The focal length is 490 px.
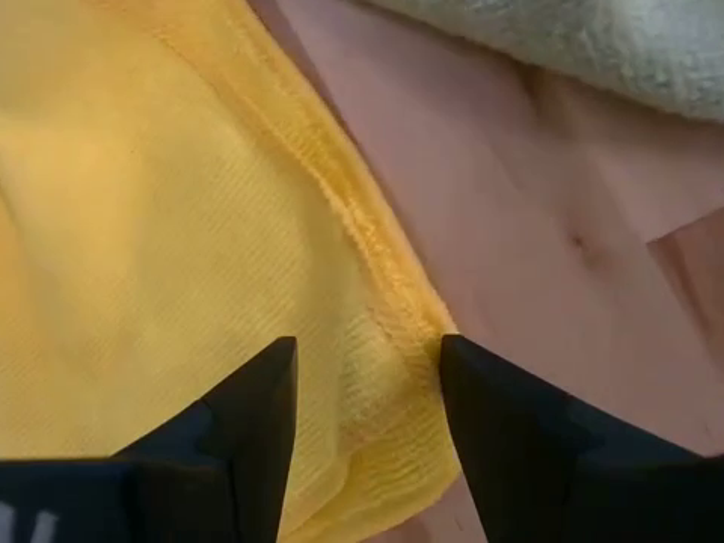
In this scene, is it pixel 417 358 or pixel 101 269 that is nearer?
pixel 417 358

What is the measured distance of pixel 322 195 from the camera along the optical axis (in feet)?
0.394

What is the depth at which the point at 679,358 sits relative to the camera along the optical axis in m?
0.110

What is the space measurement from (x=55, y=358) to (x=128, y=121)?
0.255ft

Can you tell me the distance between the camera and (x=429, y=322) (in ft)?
0.385

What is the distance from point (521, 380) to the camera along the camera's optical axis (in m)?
0.083

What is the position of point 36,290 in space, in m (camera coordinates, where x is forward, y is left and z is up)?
(0.146, 0.102, -0.006)

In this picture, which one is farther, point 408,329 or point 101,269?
point 101,269

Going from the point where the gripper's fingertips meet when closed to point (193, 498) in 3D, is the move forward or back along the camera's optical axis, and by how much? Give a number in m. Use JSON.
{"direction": "back", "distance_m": 0.064}

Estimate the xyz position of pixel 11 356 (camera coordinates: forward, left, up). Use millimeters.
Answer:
(150, 114, -28)

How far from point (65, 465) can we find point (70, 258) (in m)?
0.128

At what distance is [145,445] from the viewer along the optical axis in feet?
0.195

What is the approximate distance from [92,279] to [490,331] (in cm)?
11.4

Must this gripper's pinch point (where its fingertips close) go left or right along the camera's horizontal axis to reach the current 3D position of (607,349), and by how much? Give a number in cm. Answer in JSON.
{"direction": "right", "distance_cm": 5.2}

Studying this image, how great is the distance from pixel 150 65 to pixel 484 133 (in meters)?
0.093

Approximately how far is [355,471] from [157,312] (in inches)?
2.78

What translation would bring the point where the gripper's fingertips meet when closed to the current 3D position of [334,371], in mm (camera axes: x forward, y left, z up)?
(13, 10, -6)

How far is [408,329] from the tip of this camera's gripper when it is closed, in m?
0.011

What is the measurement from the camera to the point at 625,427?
67 millimetres

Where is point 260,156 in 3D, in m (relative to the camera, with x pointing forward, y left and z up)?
(0.126, 0.027, 0.030)

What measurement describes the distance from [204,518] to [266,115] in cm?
9.9

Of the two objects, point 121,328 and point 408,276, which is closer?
point 408,276

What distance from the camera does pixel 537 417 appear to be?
0.070 meters

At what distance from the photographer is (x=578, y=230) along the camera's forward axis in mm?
112

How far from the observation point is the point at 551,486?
0.214 ft
